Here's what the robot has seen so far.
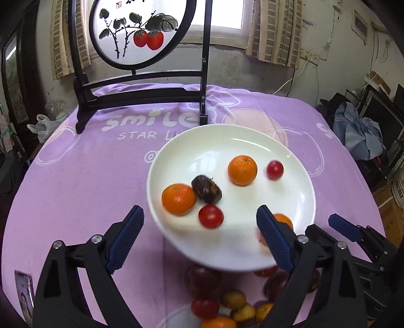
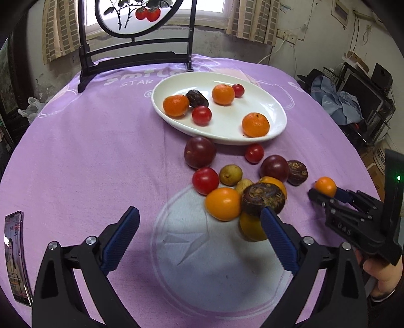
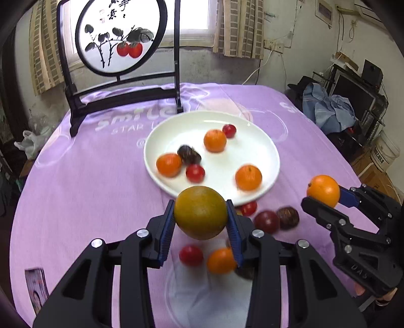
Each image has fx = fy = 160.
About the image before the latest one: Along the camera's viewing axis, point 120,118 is 25.1 centimetres out.
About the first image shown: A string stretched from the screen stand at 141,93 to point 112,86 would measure 24.7 centimetres.
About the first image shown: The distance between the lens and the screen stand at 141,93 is 35.0 centimetres.
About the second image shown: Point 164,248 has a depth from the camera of 13.9 centimetres.
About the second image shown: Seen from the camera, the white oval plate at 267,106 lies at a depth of 30.0 centimetres.
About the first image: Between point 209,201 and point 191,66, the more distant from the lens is point 191,66.
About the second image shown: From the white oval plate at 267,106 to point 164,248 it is 32.5 centimetres.
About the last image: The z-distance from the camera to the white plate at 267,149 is 30.2 centimetres.
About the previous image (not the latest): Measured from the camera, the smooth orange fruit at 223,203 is 14.7 centimetres away.
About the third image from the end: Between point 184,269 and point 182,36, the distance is 37.6 centimetres.
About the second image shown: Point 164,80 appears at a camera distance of 28.4 centimetres.
